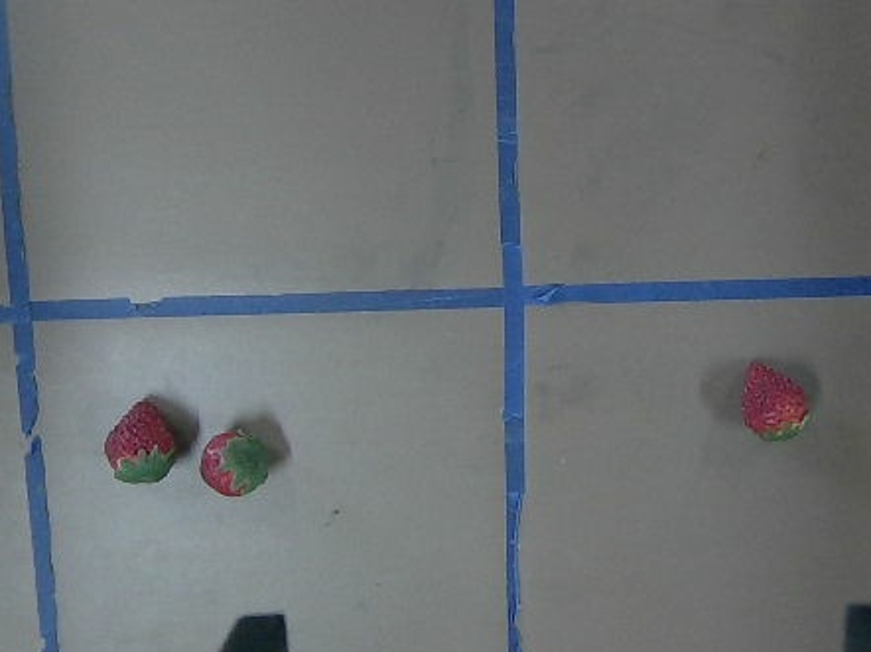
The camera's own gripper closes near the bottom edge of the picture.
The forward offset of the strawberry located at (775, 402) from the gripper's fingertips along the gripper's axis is 0.278 meters.
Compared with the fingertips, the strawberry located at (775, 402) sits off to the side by 0.121 meters right.
